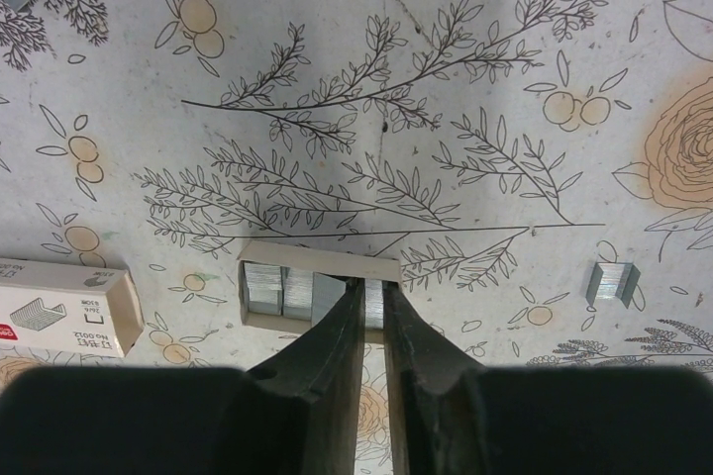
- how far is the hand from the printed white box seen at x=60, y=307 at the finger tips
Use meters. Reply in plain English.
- 0.11 meters, roughly.
